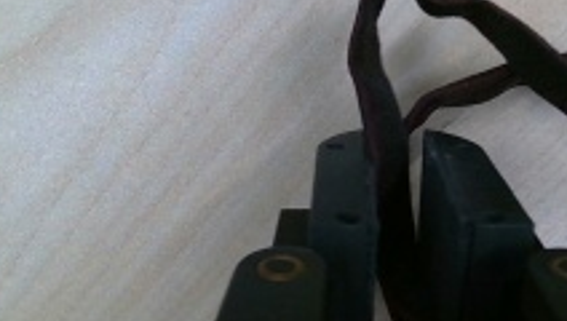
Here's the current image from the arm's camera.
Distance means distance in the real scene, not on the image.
**Compute the norm of the vector from the spot at [477, 244] to the spot at [177, 244]. Reply in plain English.**
My estimate is 6.4 centimetres.

**Looking at this photo, would you say the spot at [477, 244] is nearer to the camera than the spot at [113, 271]?**
yes

**dist the spot at [113, 271] to the spot at [541, 20]? Reply in plain English.**
About 9.8 centimetres.

